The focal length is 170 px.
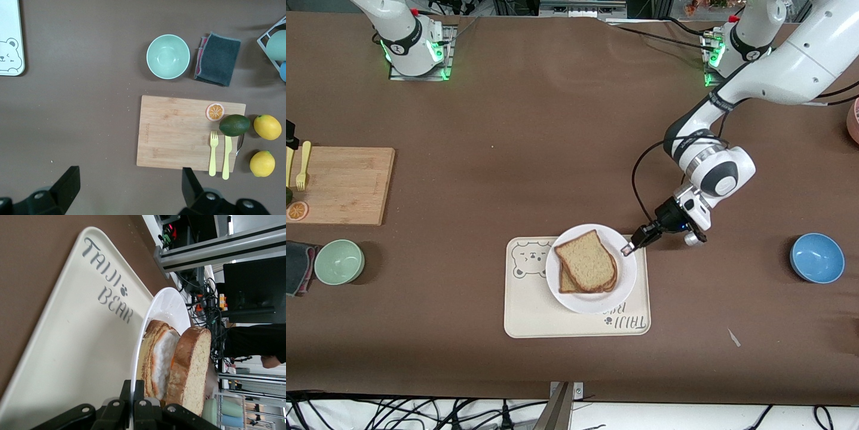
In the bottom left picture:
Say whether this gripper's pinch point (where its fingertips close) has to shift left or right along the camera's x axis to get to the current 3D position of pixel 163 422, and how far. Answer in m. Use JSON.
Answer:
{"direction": "right", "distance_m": 0.022}

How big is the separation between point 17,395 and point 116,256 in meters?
0.212

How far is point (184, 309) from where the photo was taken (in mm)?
264

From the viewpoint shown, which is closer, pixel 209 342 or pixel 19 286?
pixel 19 286

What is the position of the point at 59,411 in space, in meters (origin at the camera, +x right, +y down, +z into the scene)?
(-0.087, 0.089, 0.175)

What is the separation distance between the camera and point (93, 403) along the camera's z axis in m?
0.215

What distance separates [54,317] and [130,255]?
19.5 cm

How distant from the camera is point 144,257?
364mm

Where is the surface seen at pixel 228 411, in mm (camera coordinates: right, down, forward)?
(482, 498, 984)

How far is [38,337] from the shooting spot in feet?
0.524

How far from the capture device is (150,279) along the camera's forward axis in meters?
0.380

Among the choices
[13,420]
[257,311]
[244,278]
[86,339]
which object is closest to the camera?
[13,420]

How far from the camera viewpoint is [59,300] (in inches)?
7.17

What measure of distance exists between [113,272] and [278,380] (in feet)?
4.817

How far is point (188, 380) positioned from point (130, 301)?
0.575ft

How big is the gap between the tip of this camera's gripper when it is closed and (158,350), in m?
0.047

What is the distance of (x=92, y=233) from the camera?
0.223m

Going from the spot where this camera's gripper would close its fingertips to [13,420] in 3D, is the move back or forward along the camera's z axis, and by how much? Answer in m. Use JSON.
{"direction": "back", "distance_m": 0.025}

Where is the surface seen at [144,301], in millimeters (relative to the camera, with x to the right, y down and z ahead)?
(0, -46, 345)

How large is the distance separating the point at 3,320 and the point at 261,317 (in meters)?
1.132

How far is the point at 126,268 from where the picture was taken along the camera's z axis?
0.285 metres

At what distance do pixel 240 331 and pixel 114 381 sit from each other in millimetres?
1689

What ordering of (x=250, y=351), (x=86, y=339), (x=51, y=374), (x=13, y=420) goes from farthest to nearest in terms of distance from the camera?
1. (x=250, y=351)
2. (x=86, y=339)
3. (x=51, y=374)
4. (x=13, y=420)

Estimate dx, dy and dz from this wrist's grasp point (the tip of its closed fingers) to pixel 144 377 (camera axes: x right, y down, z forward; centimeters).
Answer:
(1.1, -1.1, 0.3)

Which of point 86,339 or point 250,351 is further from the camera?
point 250,351

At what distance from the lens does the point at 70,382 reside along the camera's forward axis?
188 mm

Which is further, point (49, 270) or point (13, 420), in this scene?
point (49, 270)
